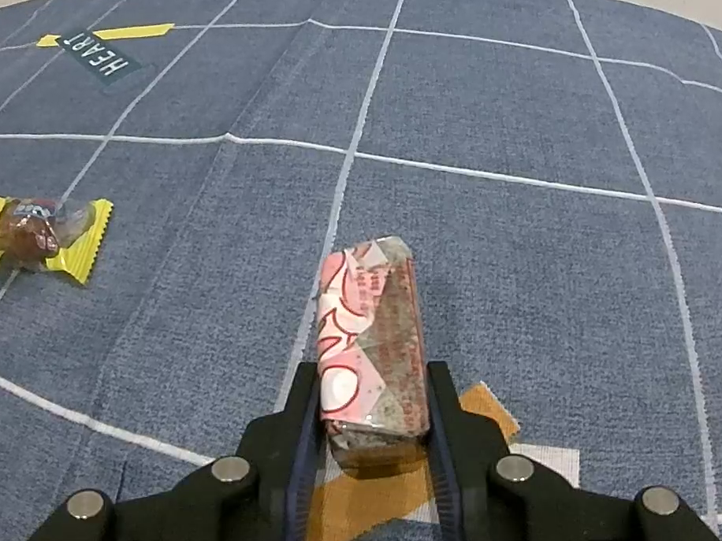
the pink-wrapped snack bar length - 5.6 cm
object width the pink-wrapped snack bar - 2.3 cm
